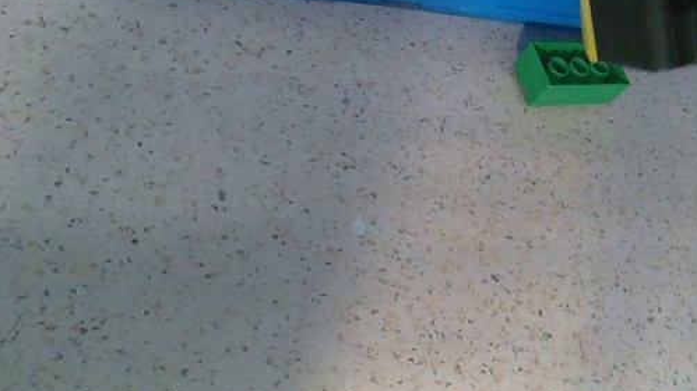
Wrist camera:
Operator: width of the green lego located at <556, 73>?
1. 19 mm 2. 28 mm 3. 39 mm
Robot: 3
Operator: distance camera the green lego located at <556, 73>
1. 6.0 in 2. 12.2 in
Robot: 2
